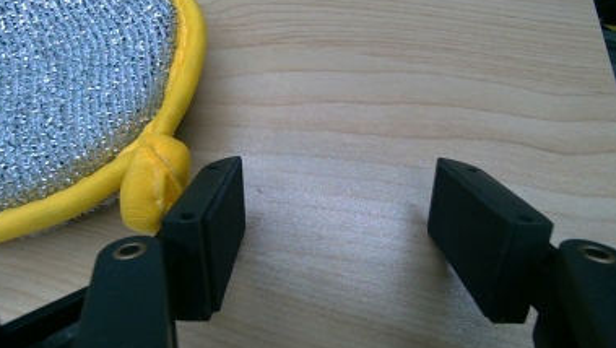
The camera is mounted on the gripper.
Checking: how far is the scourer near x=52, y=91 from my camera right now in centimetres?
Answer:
9.9 cm
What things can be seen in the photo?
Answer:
A silvery scrubbing pad with yellow edging, a wood-grain surface and the two black jaws of a gripper are in view.
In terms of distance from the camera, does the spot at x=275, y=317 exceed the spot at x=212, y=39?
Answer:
no
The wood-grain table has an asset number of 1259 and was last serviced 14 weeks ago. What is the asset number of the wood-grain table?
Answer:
The table's asset number is 1259.
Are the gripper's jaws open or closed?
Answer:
The gripper's jaws are open.
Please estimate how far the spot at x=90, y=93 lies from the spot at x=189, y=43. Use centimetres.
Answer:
3.4 cm
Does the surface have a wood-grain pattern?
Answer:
Yes, it does.
